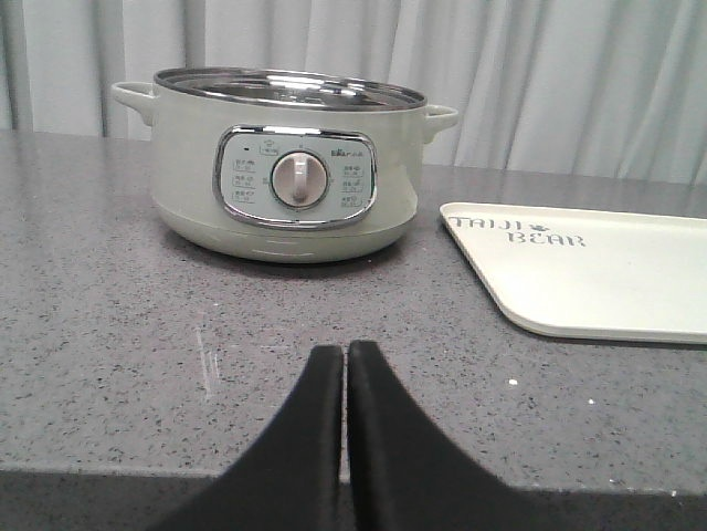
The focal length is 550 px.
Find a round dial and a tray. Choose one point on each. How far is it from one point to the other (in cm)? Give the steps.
Round dial: at (298, 172), depth: about 37.6 cm
Tray: at (568, 273), depth: about 47.1 cm
Gap across the image: about 23.7 cm
Depth gap = 47.1 - 37.6 = 9.5 cm
Straight-line distance = sqrt(gap across the image^2 + depth gap^2) = sqrt(23.7^2 + 9.5^2) = 25.5 cm
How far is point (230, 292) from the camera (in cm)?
40.0
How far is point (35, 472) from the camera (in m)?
0.24
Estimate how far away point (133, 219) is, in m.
0.52
